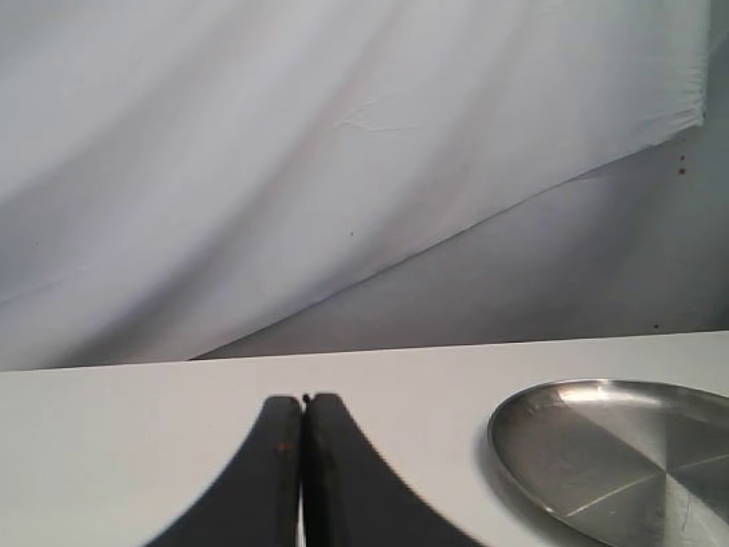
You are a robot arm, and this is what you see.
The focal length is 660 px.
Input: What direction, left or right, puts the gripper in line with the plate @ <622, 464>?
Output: Right.
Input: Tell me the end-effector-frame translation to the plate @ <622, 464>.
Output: Right: 19.5 cm / down: 16.7 cm / forward: 24.1 cm.
